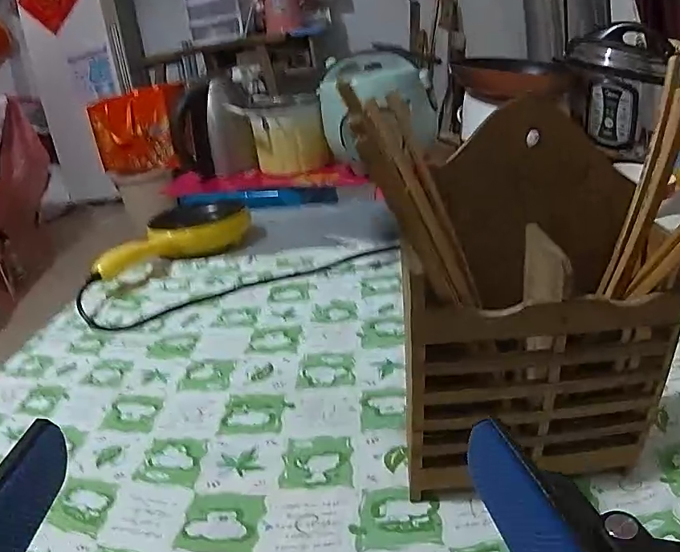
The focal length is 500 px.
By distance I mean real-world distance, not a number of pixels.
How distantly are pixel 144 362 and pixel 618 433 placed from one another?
0.36 metres

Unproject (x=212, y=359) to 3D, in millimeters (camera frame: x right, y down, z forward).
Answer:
(-104, 69, 392)

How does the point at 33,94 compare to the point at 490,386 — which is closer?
the point at 490,386

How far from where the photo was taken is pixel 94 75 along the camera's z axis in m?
2.06

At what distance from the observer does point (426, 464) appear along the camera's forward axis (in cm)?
24.2

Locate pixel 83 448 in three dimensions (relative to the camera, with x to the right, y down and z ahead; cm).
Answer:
(-17.5, 12.1, 29.4)

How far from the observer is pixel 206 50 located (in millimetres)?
1909

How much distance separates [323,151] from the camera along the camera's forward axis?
968 mm

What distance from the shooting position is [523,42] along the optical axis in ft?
6.49

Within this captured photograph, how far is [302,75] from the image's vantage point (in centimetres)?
204.3

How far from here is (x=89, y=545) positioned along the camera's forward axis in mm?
218

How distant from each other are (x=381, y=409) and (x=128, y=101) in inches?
74.26

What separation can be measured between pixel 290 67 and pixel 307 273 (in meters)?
1.75

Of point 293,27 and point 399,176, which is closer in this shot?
point 399,176

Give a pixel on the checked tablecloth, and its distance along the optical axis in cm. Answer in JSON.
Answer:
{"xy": [235, 541], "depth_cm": 22.8}

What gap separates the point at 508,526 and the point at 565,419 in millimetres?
165

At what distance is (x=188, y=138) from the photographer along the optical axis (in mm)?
989

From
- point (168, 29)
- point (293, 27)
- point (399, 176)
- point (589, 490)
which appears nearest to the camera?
point (399, 176)
